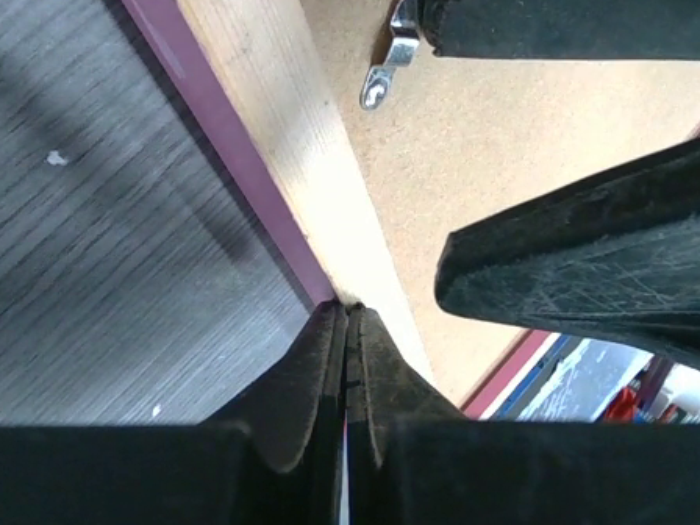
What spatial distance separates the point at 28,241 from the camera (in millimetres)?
102

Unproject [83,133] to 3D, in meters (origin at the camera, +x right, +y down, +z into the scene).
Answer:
(-0.039, -0.019, 0.097)

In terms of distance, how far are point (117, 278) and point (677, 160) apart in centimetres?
9.1

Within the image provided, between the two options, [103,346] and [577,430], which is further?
[103,346]

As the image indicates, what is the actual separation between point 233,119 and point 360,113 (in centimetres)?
3.8

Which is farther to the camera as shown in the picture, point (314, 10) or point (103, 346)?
point (103, 346)

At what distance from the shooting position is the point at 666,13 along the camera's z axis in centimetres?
11.5

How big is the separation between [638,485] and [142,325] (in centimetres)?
11.3

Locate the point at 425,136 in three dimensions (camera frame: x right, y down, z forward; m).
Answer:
(0.017, -0.028, 0.149)

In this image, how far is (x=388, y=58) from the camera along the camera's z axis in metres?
0.124

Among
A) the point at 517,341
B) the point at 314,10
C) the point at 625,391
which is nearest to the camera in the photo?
the point at 314,10

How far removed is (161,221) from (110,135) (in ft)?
0.072

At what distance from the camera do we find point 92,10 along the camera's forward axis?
8.7cm

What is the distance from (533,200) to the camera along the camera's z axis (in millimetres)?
84

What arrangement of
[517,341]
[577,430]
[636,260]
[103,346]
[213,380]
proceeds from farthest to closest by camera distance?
[517,341] → [213,380] → [103,346] → [636,260] → [577,430]

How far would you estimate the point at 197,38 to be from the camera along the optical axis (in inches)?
3.18

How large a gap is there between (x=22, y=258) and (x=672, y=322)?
9.5 cm

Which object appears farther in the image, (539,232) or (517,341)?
(517,341)

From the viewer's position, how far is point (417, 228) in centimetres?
17.0

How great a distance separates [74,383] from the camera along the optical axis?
0.127 metres

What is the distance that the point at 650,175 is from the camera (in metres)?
0.075

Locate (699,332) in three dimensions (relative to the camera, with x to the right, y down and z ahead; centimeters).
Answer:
(4.8, 1.0, 9.3)

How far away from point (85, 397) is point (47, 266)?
36mm
